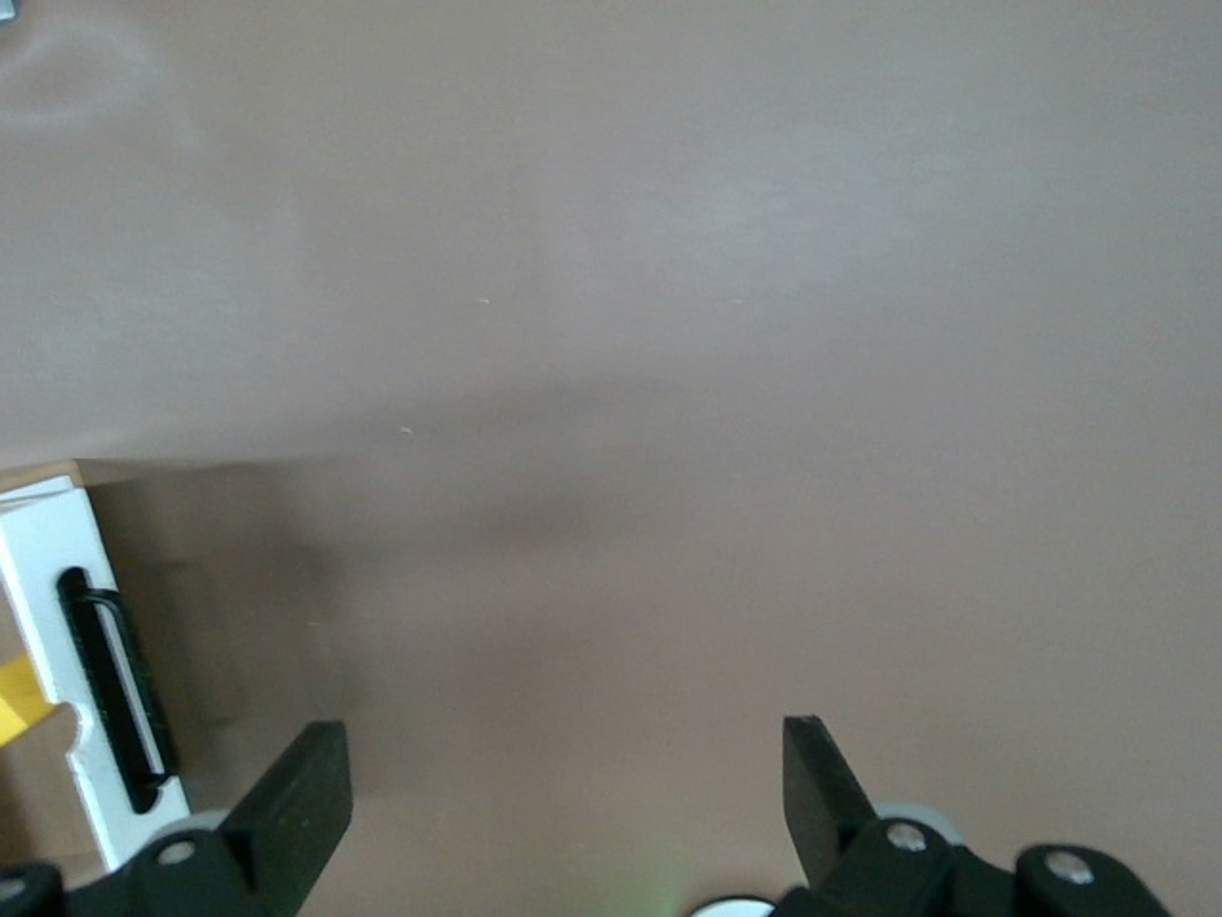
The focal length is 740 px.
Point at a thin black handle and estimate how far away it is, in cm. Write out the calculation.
Position in the image: (86, 602)
Edge pixels: (81, 568), (158, 792)
Apparent size = √((158 - 81)² + (792 - 568)²) = 237 px
Physical size ≈ 19.0 cm
Distance from the camera = focal length · physical size / apparent size = 740 · 19.0 / 237 = 59.3 cm
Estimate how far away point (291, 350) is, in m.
0.659
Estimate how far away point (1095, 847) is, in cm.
70.4
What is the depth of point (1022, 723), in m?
0.683
